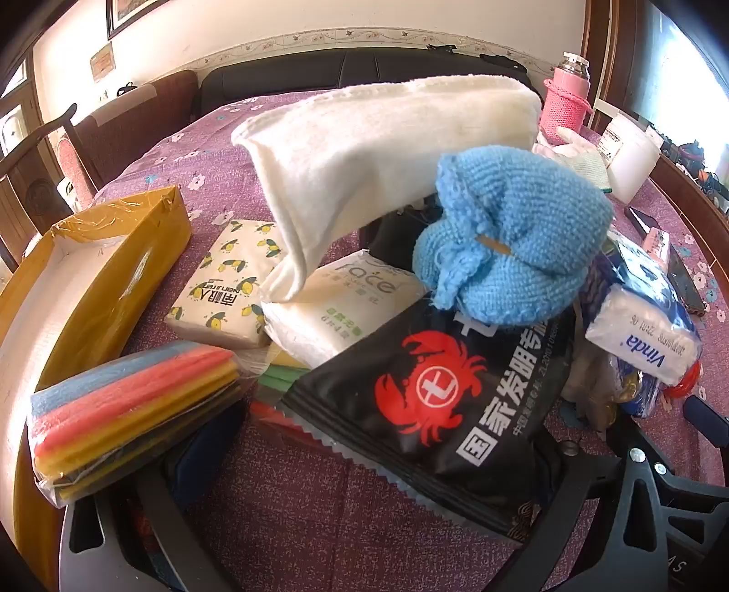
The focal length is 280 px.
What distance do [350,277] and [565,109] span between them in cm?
49.9

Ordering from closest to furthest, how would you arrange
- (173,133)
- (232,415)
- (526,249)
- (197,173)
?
(526,249)
(232,415)
(197,173)
(173,133)

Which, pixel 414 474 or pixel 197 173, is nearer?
pixel 414 474

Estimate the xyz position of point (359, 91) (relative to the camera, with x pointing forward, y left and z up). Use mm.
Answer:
(70, 1, 68)

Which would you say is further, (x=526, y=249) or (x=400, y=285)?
(x=400, y=285)

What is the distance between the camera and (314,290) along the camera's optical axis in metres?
0.097

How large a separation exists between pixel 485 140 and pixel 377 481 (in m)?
0.121

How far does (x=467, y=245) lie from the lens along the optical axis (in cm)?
6.3

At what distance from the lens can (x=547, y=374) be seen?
0.212 ft

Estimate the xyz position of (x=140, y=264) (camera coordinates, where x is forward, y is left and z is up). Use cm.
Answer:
(11.7, 12.3, 2.3)

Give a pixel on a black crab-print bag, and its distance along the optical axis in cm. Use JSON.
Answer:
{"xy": [433, 410], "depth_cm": 6.2}

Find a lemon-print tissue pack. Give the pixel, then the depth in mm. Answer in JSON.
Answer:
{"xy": [223, 287], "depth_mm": 117}

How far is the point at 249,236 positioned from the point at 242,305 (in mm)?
44

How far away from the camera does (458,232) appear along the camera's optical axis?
0.207 ft

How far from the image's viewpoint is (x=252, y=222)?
143mm

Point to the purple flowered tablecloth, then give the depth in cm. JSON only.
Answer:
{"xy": [292, 510], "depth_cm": 8.3}

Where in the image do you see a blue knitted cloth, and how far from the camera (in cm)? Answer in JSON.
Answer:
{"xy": [515, 246], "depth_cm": 5.5}

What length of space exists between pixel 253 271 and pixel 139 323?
0.091 metres

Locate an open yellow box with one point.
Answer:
(91, 283)

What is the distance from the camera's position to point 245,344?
0.106 meters

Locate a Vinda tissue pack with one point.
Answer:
[643,342]

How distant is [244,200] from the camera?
0.199 meters

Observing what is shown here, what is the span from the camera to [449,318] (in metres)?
0.074
